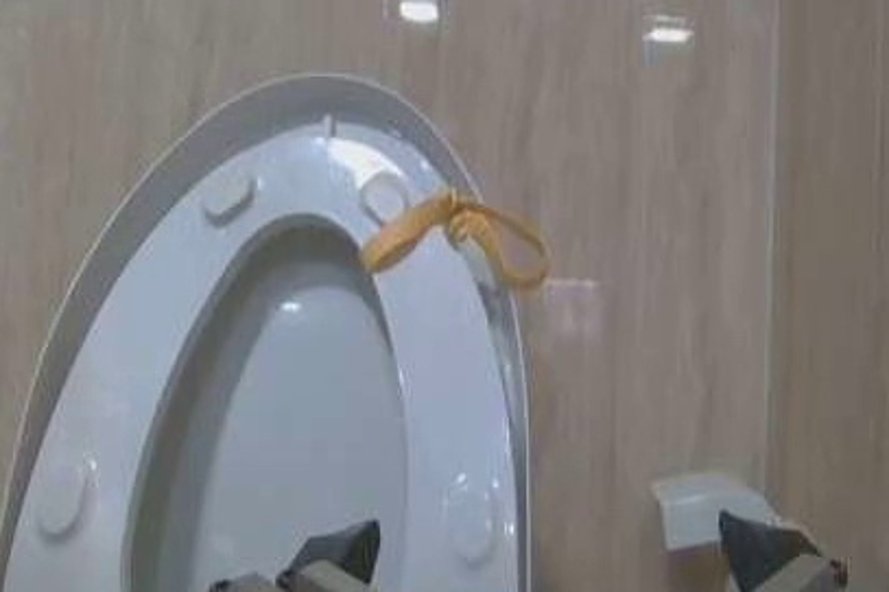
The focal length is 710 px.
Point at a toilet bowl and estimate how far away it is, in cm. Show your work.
Location: (245, 394)
Endpoints: (16, 455), (525, 455)
Apparent span = 525 - 16 = 509 px
Physical span ≈ 37.6 cm
Depth = focal length * physical span / apparent span = 710 * 37.6 / 509 = 52.4 cm
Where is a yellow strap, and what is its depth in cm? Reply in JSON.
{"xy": [464, 219], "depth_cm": 55.0}
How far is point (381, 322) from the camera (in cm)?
58.9
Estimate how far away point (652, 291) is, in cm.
68.1
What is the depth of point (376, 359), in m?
0.58
